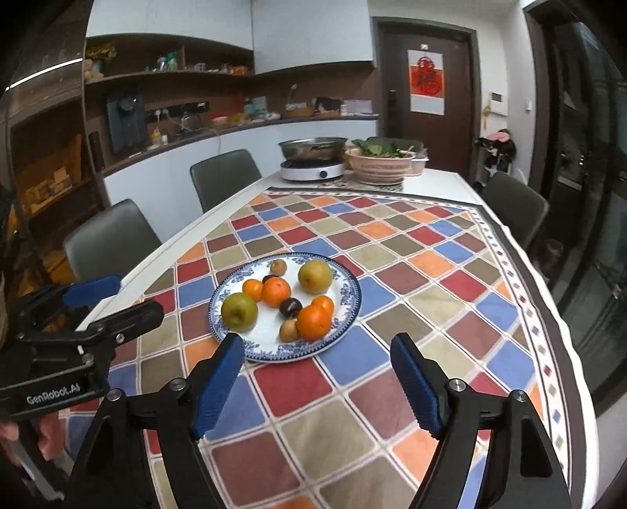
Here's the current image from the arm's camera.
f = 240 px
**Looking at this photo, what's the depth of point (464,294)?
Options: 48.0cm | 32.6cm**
32.6cm

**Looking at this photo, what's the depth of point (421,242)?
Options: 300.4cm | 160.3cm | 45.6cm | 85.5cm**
45.6cm

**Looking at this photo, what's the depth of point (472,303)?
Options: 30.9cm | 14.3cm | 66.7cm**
30.9cm

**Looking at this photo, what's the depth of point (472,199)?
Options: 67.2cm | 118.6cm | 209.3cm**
67.2cm

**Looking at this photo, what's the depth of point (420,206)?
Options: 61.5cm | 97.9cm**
61.5cm

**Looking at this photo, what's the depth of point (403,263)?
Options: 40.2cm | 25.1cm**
40.2cm

